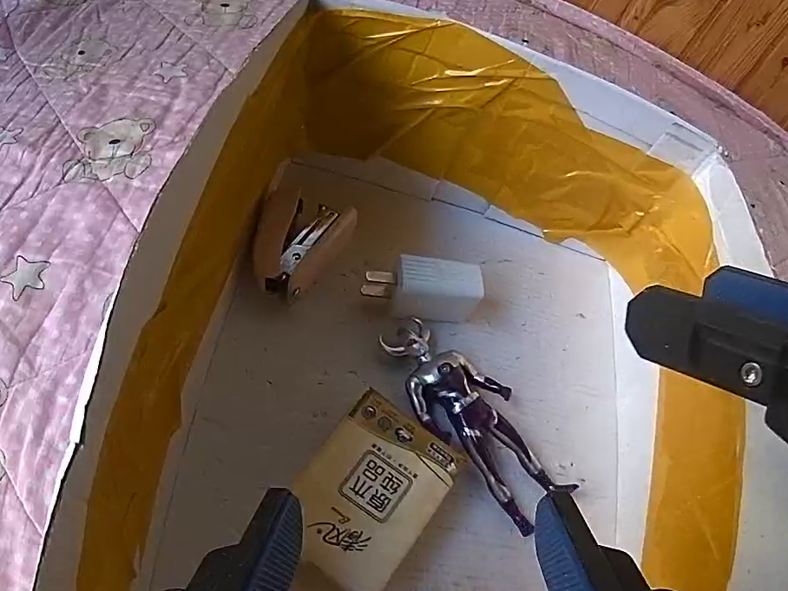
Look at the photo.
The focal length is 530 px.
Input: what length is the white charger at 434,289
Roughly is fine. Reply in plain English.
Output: The real-world length of the white charger at 434,289 comes to approximately 6 centimeters.
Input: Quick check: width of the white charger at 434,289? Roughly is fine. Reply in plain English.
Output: To fit around the white charger at 434,289, the fingers should spread 3 centimeters.
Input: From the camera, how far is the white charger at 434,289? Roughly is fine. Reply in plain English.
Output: From where the picture was taken, the white charger at 434,289 is about 25 centimeters away.
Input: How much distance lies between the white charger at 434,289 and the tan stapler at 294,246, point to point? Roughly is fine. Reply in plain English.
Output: As the crow flies, the white charger at 434,289 to the tan stapler at 294,246 is 7 centimeters.
